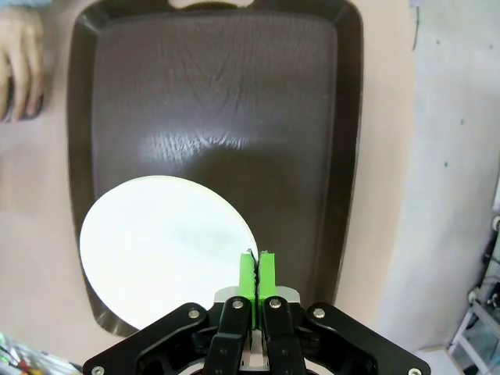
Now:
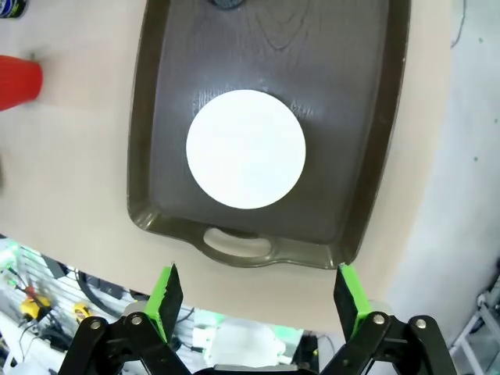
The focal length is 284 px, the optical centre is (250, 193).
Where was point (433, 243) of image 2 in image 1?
[414, 254]
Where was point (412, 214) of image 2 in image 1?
[380, 285]
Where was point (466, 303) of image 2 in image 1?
[457, 302]
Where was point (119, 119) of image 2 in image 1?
[67, 229]
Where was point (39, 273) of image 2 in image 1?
[28, 349]
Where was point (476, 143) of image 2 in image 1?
[445, 149]
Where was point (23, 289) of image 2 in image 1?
[16, 365]
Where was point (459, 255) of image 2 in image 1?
[443, 260]
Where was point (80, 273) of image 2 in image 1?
hidden
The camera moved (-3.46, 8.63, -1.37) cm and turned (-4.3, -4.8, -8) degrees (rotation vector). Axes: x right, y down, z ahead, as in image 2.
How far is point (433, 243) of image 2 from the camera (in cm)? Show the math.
In image 1: (414, 254)
Lens distortion: too large to triangulate
Depth ≈ 123.6 cm
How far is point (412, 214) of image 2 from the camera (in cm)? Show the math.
In image 1: (380, 285)
Lens distortion: too large to triangulate
Depth ≈ 32.1 cm
